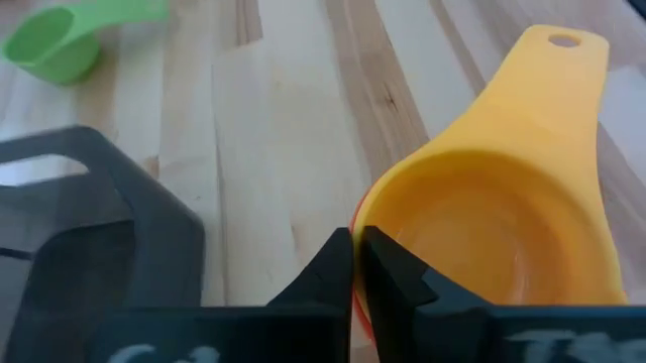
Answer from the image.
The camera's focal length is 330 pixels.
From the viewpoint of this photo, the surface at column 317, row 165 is 196 millimeters away.
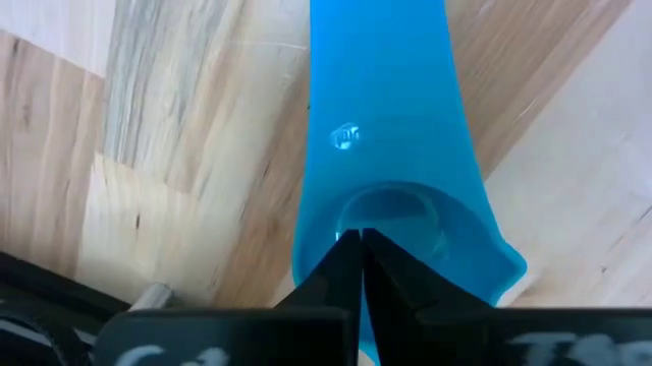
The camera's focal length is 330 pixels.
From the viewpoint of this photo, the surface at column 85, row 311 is 142 millimeters away.
